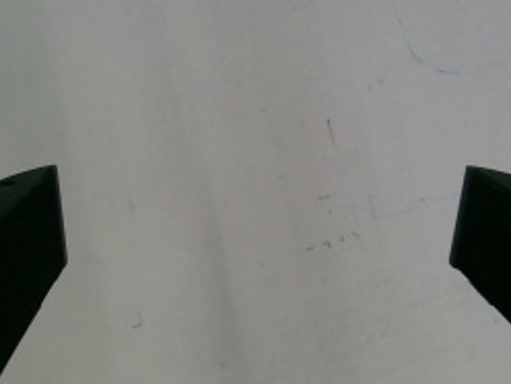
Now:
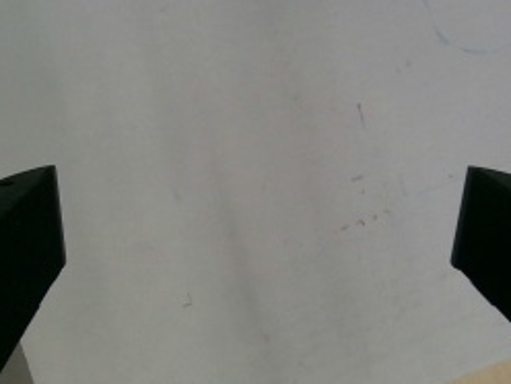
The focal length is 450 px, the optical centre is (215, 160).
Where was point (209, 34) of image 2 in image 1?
[175, 39]
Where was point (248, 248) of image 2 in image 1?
[205, 267]
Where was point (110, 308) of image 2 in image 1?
[52, 326]
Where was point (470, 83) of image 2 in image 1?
[444, 104]
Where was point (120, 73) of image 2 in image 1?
[79, 74]
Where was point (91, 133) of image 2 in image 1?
[44, 135]
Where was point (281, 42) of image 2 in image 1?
[250, 51]
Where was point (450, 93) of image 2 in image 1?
[423, 114]
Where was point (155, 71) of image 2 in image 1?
[116, 74]
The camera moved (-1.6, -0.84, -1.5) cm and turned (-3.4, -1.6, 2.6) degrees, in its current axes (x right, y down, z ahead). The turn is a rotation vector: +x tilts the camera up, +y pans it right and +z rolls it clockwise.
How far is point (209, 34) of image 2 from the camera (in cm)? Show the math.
In image 1: (175, 39)
Lens distortion: small
Without the rotation = (175, 39) rotated by (3.4, 1.6, -2.6) degrees = (181, 12)
Shift in x = 181 - 209 = -28 px
Pixels from centre = 181 - 215 = -34 px
Depth = (focal length * move right - pixels from centre * move ahead) / shift = (450 * (-1.6) - (-34) * (-1.5)) / (-28) = (-720 - 51) / (-28) = -771 / (-28) = 27.5 cm
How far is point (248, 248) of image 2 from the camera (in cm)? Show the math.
In image 1: (205, 267)
Lens distortion: small
Without the rotation = (205, 267) rotated by (3.4, 1.6, -2.6) degrees = (222, 239)
Shift in x = 222 - 248 = -26 px
Pixels from centre = 222 - 215 = 7 px
Depth = (focal length * move right - pixels from centre * move ahead) / shift = (450 * (-1.6) - 7 * (-1.5)) / (-26) = (-720 - (-10.5)) / (-26) = -709.5 / (-26) = 27.3 cm
